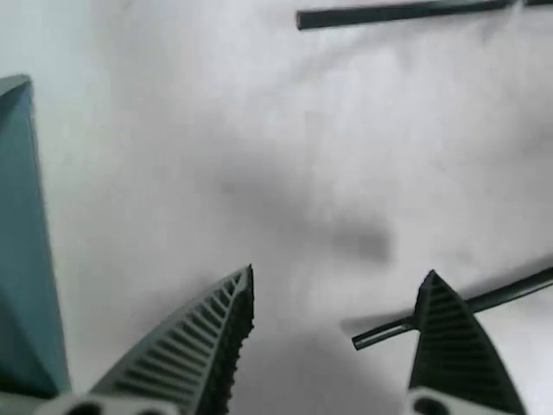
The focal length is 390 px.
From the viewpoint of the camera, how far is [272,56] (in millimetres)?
143

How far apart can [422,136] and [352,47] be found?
0.039 metres

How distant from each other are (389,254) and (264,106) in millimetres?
70

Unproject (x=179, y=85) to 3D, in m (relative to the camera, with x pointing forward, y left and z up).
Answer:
(0.152, 0.038, 0.048)

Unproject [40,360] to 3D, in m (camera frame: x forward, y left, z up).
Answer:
(0.173, 0.105, -0.067)

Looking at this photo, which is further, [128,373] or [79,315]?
[79,315]

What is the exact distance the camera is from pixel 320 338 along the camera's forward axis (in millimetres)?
146

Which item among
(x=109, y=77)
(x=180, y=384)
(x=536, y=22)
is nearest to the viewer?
(x=180, y=384)

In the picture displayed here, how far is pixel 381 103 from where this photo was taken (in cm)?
13.5

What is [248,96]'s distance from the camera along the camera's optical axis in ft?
0.479

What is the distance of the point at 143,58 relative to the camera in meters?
0.155

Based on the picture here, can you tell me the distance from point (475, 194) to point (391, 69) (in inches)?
1.98

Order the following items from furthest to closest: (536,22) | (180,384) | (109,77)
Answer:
(109,77), (536,22), (180,384)

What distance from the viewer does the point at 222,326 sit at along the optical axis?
0.098m

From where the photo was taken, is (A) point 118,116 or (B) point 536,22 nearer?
(B) point 536,22

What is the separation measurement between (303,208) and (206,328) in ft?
0.203

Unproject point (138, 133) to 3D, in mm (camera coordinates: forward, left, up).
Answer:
(158, 56, 30)

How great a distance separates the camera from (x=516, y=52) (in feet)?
0.407

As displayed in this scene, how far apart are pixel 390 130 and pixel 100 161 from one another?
0.381 ft

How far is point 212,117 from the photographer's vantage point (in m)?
0.150

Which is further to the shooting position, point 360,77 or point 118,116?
point 118,116

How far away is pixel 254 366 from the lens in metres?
0.154

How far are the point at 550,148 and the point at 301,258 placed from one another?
0.089 metres
